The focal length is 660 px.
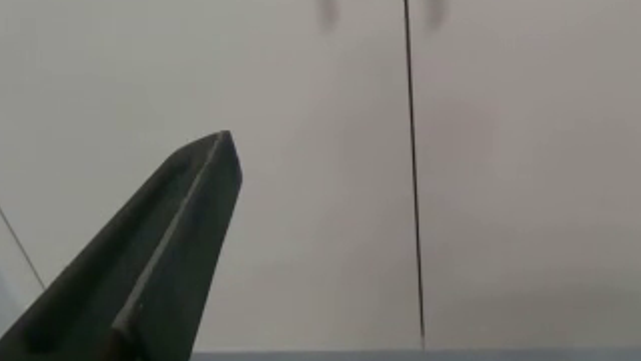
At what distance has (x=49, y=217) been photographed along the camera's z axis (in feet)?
2.108

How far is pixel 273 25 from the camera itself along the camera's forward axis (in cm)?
48.9

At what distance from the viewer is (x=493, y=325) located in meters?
0.676

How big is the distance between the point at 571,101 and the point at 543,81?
3.0 cm

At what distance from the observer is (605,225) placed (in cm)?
56.9

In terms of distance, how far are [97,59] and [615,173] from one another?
424 millimetres

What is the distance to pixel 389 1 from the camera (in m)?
0.464

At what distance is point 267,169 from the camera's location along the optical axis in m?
0.576

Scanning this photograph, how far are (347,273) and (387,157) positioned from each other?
149 mm

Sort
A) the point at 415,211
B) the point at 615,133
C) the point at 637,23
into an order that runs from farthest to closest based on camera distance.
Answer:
the point at 415,211
the point at 615,133
the point at 637,23

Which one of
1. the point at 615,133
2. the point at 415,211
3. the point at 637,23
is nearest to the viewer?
the point at 637,23

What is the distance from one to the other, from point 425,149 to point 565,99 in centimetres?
12.1

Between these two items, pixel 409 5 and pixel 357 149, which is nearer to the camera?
pixel 409 5

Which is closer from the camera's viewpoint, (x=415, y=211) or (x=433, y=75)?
(x=433, y=75)

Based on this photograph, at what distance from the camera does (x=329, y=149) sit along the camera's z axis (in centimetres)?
55.5

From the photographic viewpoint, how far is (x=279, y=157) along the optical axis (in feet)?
1.858

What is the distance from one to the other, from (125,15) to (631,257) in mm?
482

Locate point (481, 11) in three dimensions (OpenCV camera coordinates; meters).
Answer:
(0.115, -0.121, 0.458)

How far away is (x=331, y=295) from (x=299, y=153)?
17.8 centimetres

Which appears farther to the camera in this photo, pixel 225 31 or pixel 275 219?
pixel 275 219

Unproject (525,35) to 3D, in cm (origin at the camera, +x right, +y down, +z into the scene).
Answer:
(15.0, -10.6, 46.5)

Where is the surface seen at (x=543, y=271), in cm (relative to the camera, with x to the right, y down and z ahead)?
(21.7, 8.9, 61.7)

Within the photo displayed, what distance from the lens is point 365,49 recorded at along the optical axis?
49.1 centimetres
